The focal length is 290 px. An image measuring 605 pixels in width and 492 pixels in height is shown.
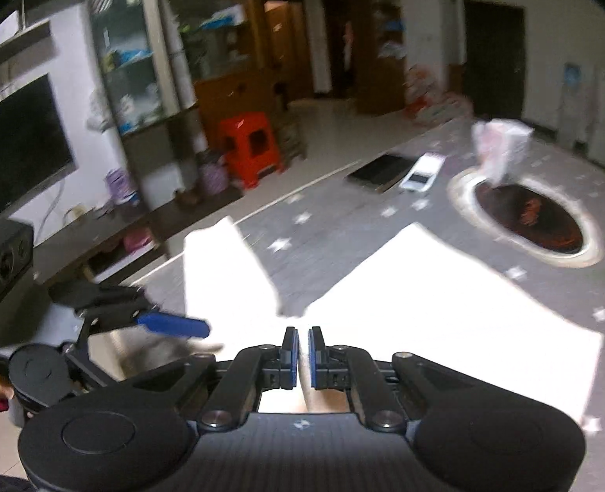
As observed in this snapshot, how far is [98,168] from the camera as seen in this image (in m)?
1.462

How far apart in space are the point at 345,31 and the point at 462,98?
1.767 m

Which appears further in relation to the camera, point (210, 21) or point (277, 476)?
point (210, 21)

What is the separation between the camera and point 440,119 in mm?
2852

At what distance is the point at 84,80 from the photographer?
115.9cm

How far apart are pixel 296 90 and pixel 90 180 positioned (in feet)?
11.983

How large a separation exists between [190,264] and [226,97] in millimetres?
1974

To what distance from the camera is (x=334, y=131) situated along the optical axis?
297.8 centimetres

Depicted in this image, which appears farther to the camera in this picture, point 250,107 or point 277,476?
point 250,107

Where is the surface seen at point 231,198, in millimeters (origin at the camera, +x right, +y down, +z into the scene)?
(-477, -323, 1910)

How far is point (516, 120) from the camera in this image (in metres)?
3.220

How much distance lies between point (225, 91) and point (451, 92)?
3.029 m

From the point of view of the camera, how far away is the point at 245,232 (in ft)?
1.323

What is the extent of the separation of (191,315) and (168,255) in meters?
1.392

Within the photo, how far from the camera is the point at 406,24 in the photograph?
2.982 m

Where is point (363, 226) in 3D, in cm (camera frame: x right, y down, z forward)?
(8.2, -2.6, 38.5)

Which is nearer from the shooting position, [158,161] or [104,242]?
[104,242]

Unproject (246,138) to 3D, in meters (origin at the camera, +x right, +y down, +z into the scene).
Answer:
(-0.380, -0.734, 1.858)

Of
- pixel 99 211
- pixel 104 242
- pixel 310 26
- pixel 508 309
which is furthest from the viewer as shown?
pixel 310 26

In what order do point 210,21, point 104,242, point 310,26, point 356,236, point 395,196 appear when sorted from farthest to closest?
1. point 310,26
2. point 210,21
3. point 104,242
4. point 395,196
5. point 356,236

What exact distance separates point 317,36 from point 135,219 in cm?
411.6

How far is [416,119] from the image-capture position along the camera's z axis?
2995 millimetres

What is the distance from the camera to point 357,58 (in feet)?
10.484
